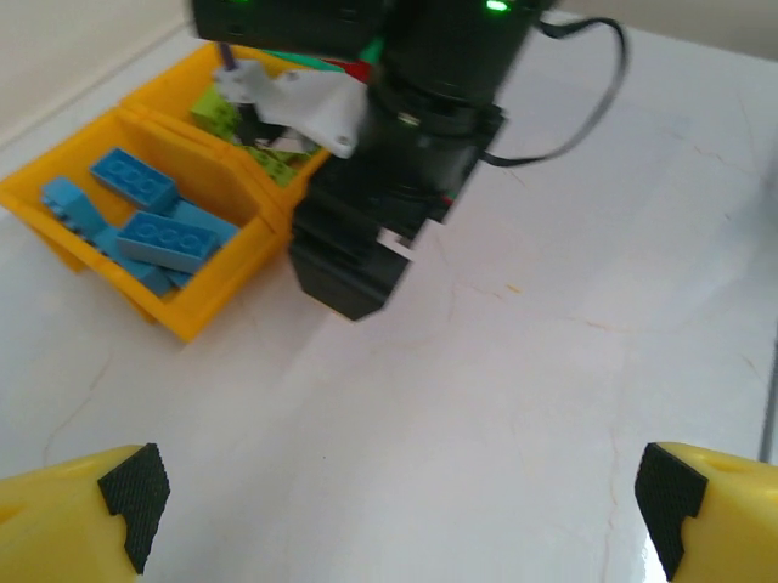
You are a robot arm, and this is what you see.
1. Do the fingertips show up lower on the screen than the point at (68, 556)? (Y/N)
N
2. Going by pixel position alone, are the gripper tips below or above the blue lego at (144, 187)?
below
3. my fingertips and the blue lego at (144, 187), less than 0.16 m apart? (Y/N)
N
